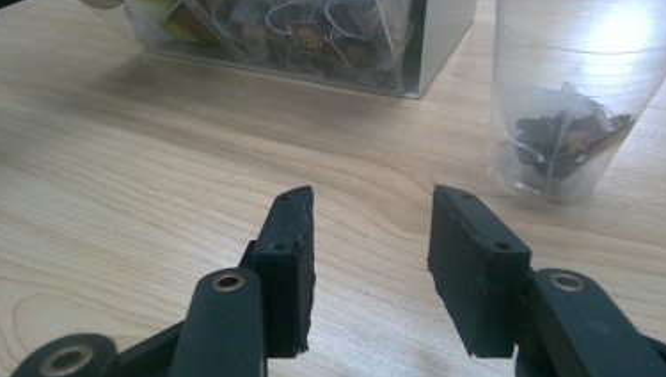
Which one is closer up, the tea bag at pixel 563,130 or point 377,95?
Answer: tea bag at pixel 563,130
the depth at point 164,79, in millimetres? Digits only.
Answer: 304
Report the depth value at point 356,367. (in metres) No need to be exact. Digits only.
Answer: 0.13
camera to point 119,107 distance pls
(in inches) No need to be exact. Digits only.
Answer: 11
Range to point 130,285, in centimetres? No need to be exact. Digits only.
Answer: 17
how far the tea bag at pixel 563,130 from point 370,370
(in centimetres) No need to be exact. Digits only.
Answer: 11
